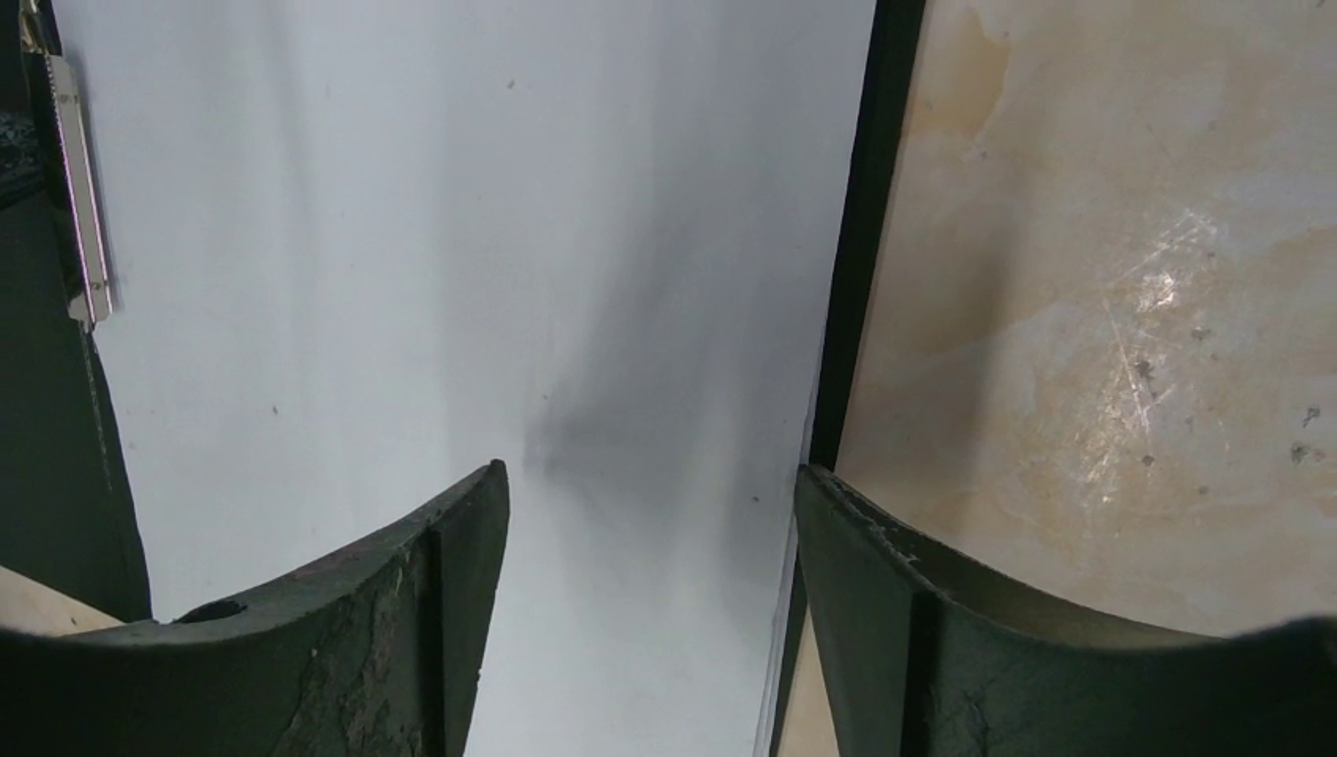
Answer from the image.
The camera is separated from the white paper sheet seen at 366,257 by 175 mm.
